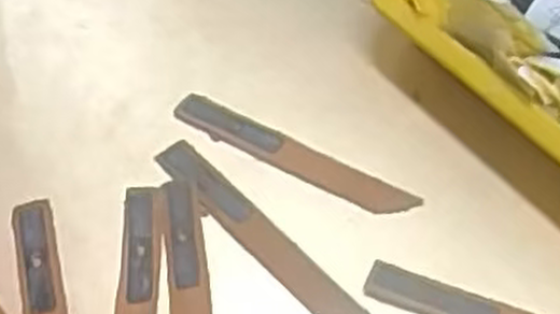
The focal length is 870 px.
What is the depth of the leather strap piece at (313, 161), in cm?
41.5
